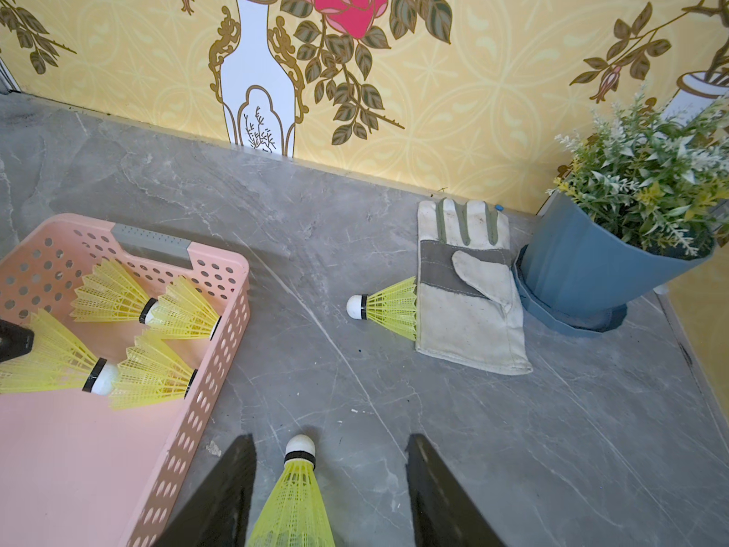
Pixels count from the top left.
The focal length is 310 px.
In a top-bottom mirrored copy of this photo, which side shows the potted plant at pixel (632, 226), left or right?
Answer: Right
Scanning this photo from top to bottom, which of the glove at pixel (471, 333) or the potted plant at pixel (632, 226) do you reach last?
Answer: The glove
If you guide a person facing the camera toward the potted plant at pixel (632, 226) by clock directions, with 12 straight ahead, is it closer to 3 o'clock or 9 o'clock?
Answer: 9 o'clock
